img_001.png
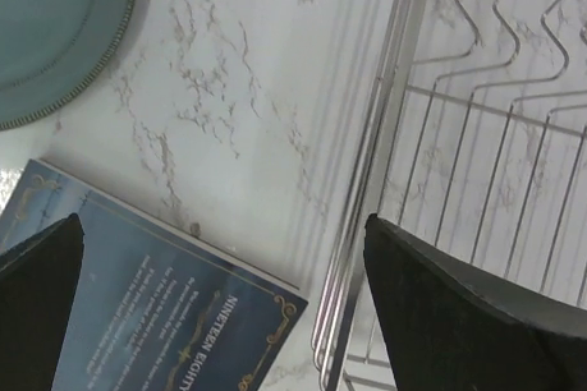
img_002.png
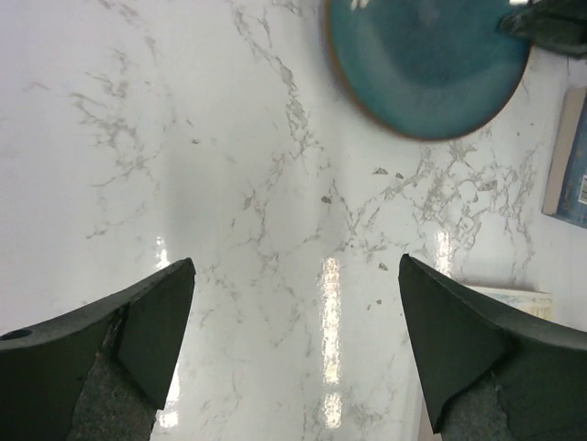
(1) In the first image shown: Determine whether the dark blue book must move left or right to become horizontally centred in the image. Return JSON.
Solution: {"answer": "right"}
